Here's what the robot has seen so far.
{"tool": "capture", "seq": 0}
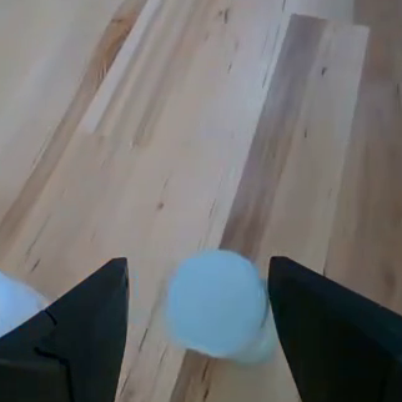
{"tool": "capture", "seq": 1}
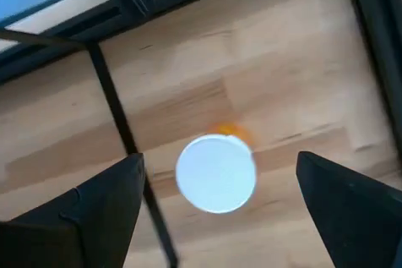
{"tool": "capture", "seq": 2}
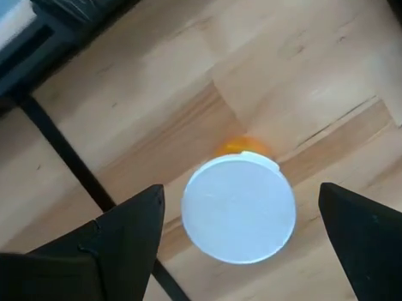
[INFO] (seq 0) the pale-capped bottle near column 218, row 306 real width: 1.1 inches
